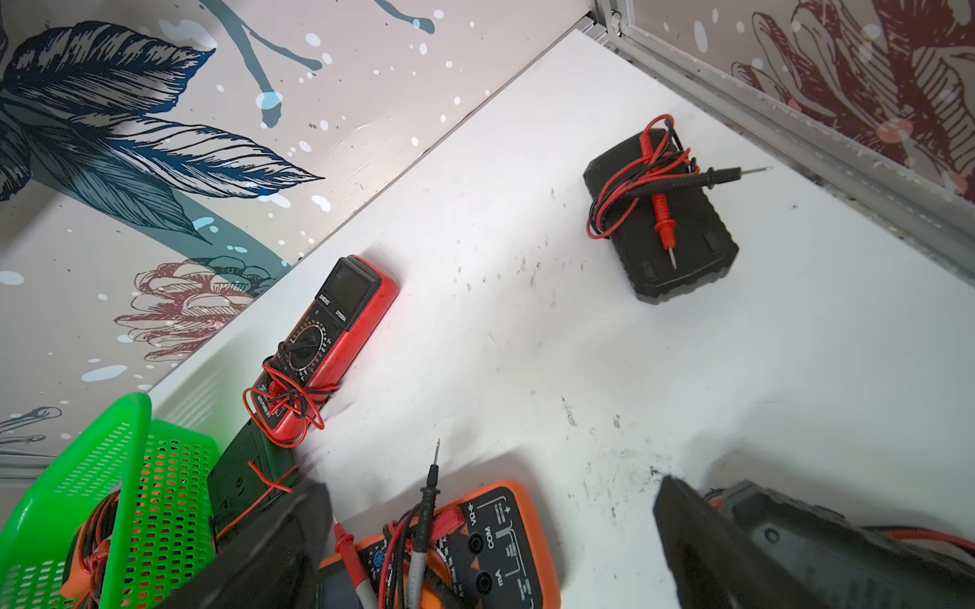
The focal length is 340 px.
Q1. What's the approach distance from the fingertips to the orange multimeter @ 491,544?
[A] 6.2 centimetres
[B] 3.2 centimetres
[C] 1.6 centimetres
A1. A

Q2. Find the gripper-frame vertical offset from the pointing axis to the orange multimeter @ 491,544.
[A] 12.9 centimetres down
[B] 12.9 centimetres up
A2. A

